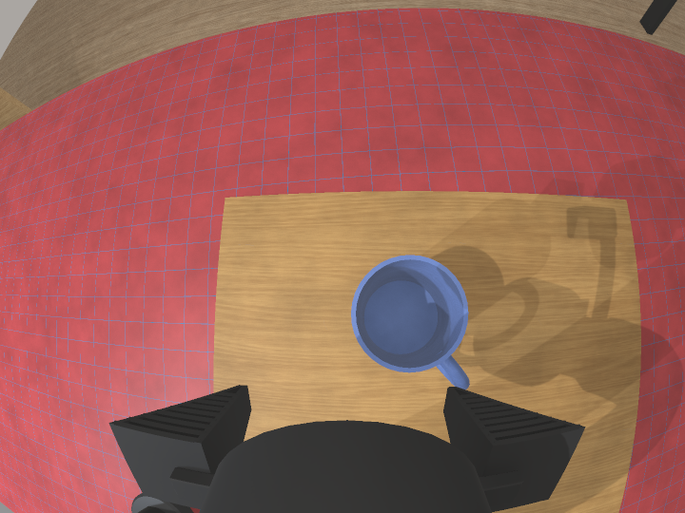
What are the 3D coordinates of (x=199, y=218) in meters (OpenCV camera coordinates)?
(-0.160, -0.043, 0.359)

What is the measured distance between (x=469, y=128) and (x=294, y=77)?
21.9 cm

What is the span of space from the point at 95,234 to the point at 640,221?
2.258 feet

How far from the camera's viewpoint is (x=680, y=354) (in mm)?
260

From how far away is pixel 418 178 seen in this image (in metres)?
0.339

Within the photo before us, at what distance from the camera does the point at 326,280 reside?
327 mm

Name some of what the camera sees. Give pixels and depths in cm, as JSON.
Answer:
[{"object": "mug", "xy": [412, 316], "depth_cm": 30.7}]

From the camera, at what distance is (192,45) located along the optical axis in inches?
16.72

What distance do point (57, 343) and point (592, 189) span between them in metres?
0.711

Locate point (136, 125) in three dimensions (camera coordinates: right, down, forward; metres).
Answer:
(-0.293, -0.186, 0.403)

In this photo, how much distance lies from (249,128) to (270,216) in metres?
0.118

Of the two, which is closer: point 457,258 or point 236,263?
point 457,258

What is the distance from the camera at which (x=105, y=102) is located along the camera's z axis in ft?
1.404

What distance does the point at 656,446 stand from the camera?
24.2cm

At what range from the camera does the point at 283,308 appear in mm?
326

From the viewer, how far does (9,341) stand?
36.7 cm

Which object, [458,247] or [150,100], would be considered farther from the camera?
[150,100]

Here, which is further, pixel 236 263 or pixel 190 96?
pixel 190 96
